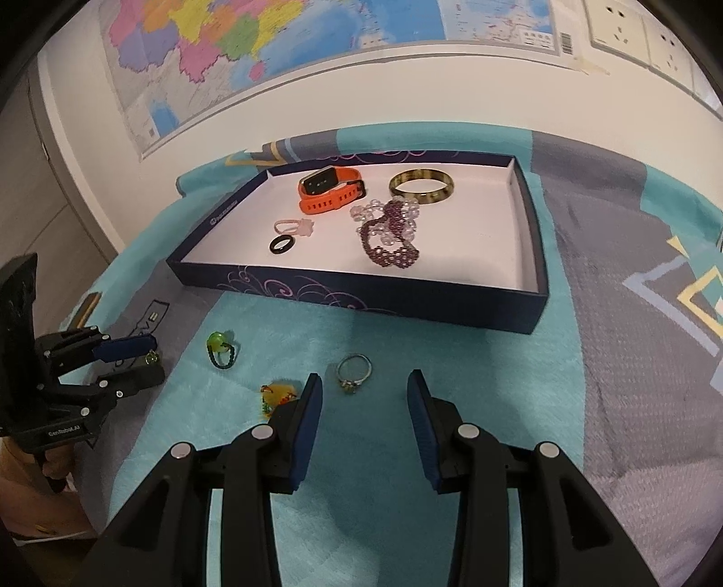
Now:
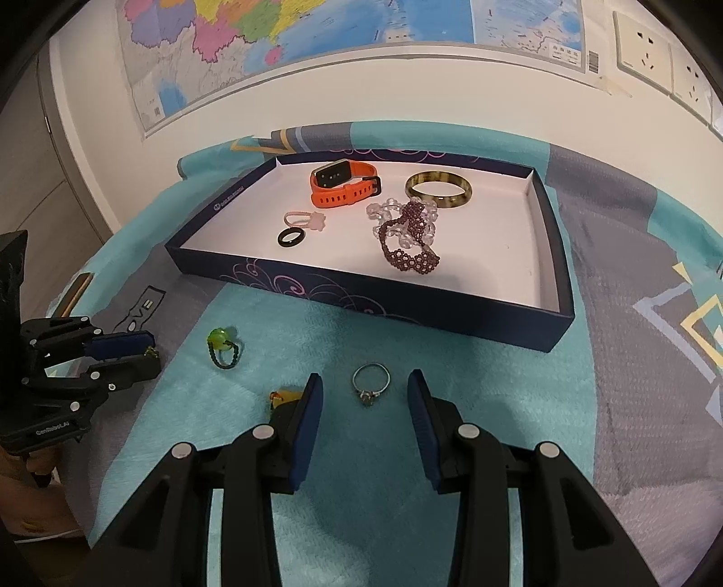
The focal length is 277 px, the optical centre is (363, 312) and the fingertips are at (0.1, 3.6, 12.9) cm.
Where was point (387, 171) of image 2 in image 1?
[371, 173]
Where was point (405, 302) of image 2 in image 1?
[385, 296]
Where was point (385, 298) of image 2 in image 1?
[366, 293]
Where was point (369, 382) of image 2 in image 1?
[352, 372]
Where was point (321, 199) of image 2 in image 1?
[308, 206]
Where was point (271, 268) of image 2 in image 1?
[262, 274]
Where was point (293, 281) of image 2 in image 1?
[281, 284]
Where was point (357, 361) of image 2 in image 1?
[340, 354]
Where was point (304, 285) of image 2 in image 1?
[292, 287]
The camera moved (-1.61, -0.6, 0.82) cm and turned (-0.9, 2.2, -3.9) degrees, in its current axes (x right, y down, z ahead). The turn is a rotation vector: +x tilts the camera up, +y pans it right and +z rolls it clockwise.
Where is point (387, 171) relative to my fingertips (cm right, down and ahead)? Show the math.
Match in image 1: (371, 173)
Lens distortion: too large to triangulate
Depth ≈ 26.0 cm
Right of the camera ≈ 2.5 cm
Down from the camera ≈ -14.6 cm
Offset = (right, down, depth) − fingertips = (2.5, -14.6, 26.0) − (0.1, 3.6, 12.9) = (2.4, -18.2, 13.1) cm
Between the fingers? no
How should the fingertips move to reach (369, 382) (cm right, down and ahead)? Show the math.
Match in image 1: (352, 372)
Lens distortion: small
With the camera's turn undone = (352, 372) rotated by (0.9, -2.2, 3.9) degrees = (337, 366)
Parallax in x = 337 − 369 = -32 px
Pixels from centre = 337 − 363 = -26 px
Depth = (focal length × move right − pixels from centre × move ahead) ÷ parallax = (277 × (-1.61) − (-26) × 0.82) ÷ (-32) = (-445.97 − (-21.32)) ÷ (-32) = -424.65 ÷ (-32) = 13.3 cm
Right of the camera = (x − centre x) × depth ÷ focal length = (369 − 363) × 13.3 ÷ 277 = 0.3 cm
Down from the camera = (y − centre y) × depth ÷ focal length = (382 − 312) × 13.3 ÷ 277 = 3.4 cm
Offset = (right, down, depth) − fingertips = (0.3, 3.4, 13.3) − (0.1, 3.6, 12.9) = (0.2, -0.2, 0.4) cm
Between the fingers? yes
